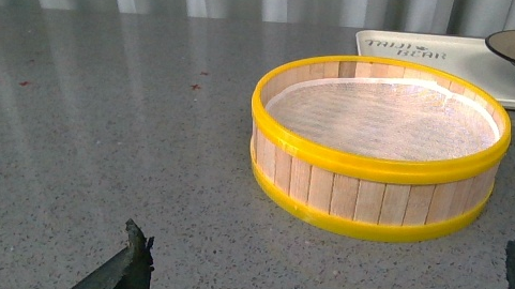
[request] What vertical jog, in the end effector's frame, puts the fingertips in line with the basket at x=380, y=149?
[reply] 10.2 centimeters down
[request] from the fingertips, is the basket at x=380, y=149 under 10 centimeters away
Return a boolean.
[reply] False
